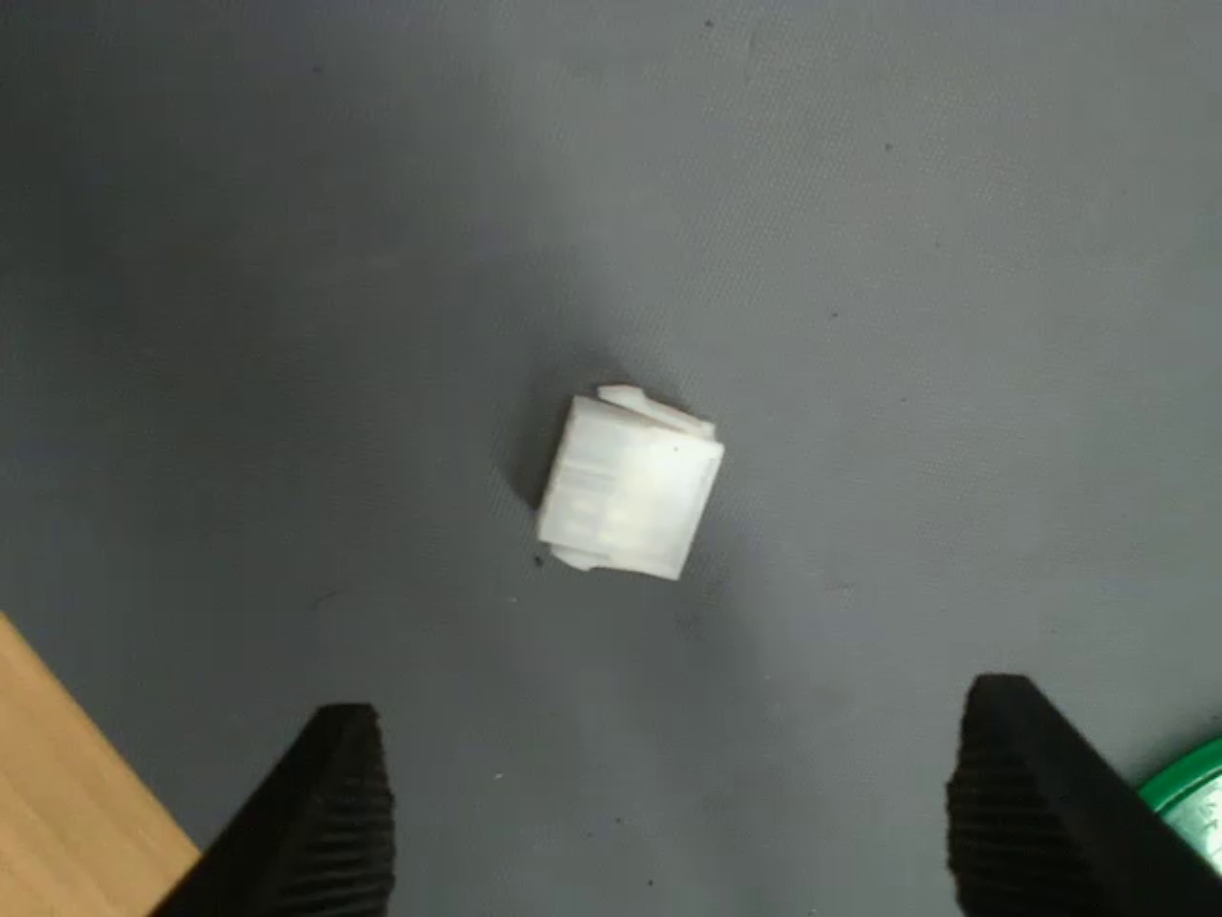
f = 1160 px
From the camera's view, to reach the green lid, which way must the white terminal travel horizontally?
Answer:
right
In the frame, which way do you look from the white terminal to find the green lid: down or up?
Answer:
down
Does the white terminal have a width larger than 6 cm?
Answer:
no
